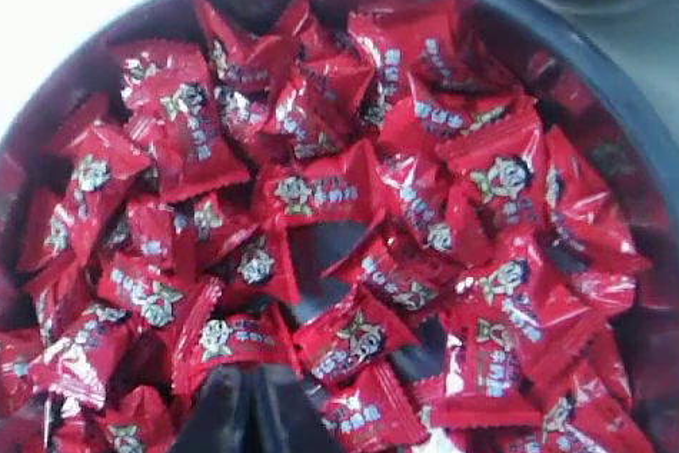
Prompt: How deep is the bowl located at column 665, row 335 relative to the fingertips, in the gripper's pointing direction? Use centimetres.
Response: 6.0 cm or so.

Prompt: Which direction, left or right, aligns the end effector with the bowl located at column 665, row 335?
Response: Right!

